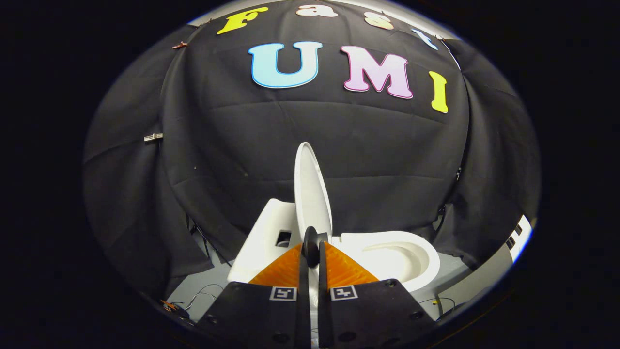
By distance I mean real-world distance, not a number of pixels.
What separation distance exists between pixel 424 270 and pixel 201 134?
45.02 inches

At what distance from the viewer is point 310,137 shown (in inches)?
25.50

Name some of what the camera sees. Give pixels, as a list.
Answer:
- small dark knob (310, 242)

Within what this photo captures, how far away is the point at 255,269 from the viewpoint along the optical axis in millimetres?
253

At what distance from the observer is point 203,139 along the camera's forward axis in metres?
0.583

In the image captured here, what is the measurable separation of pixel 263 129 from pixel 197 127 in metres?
0.337

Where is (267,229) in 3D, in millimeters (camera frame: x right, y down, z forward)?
(-122, 144, 387)

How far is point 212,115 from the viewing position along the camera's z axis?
1.768ft

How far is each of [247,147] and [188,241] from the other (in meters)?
0.804

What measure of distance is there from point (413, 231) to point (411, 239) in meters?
0.628

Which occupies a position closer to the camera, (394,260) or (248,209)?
(394,260)

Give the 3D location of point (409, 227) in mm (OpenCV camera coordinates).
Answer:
(706, 394, 973)

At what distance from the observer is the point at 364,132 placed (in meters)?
0.662

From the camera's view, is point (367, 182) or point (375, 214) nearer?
point (367, 182)

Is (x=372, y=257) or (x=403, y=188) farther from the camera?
(x=403, y=188)

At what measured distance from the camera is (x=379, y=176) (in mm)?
763

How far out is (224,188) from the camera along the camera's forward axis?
709 mm

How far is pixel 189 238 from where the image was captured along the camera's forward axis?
71.3 centimetres
